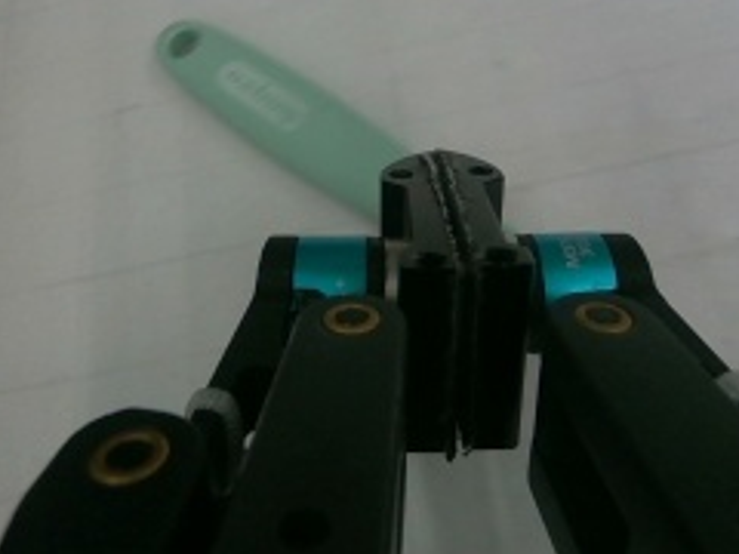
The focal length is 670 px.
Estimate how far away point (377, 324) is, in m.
0.068
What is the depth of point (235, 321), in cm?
12.8
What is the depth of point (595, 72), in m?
0.138
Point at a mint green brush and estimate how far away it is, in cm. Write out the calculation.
Pixel: (306, 127)
Edge pixels: (257, 143), (301, 77)
Size in pixels = sqrt((301 - 257)**2 + (143 - 77)**2) = 79 px
Real size ~ 1.8 cm
Depth = focal length * real size / size in pixels = 670 * 1.8 / 79 = 15.3 cm
